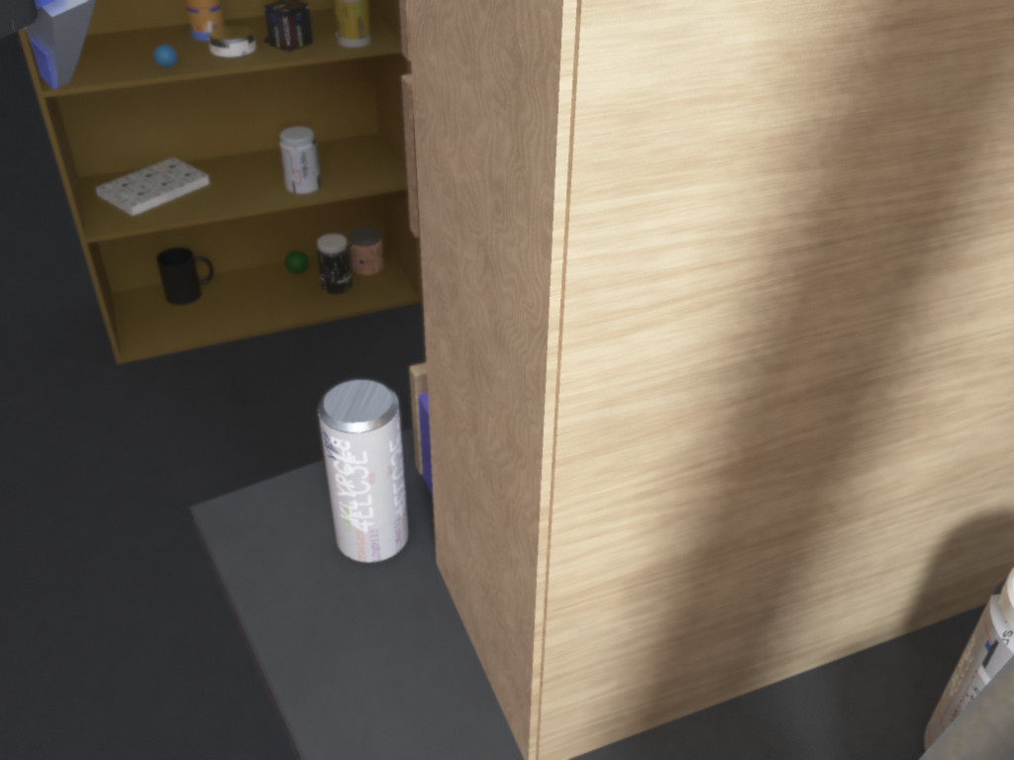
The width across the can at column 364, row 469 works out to 5.1cm.
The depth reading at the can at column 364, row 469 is 65.2cm.
